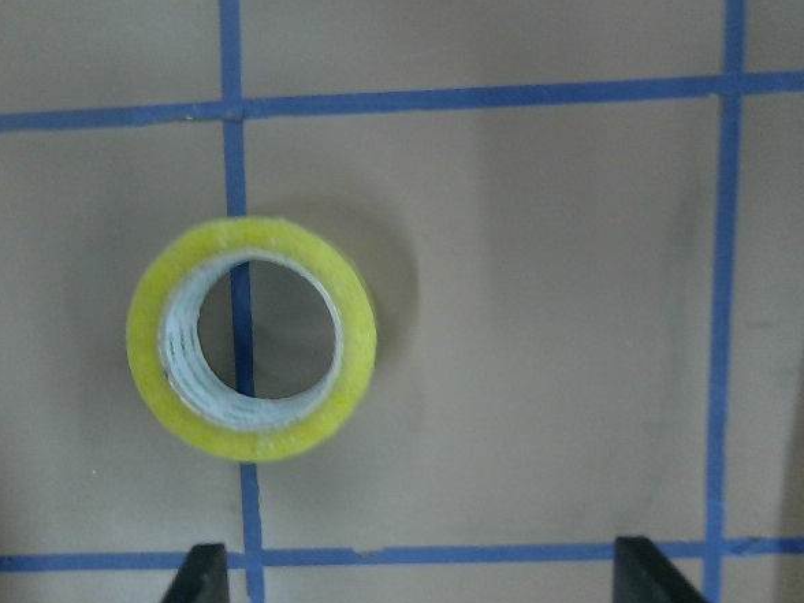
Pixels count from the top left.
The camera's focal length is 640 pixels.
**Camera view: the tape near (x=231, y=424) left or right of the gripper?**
Left.

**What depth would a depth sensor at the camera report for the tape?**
287 millimeters.

